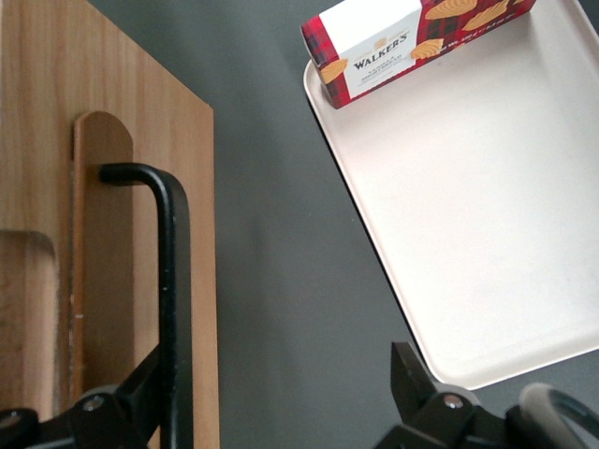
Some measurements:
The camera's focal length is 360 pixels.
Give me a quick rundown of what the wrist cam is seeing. A light wooden panel with a black bar handle is on the left, and a white tray sits on a dark grey surface to the right. A red tartan Walker's box rests at the tray's upper edge. Black gripper parts show along the bottom of the frame.
The surface at (63, 277) nearer to the lens than the surface at (83, 99)? yes
Looking at this photo, is the smooth black bar handle near (169, 282) farther from the camera than the surface at (315, 111)? no
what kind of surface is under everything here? A plain dark grey surface
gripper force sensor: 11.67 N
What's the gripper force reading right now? 11.67 N
In this picture, how far from the camera is the surface at (374, 306)? Use a full sentence. Measured from the camera, the surface at (374, 306) is 38.2 cm away.
Is the surface at (220, 341) out past 30 cm from the camera? yes
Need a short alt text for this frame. Wooden panel with handle beside a white tray and Walker's box
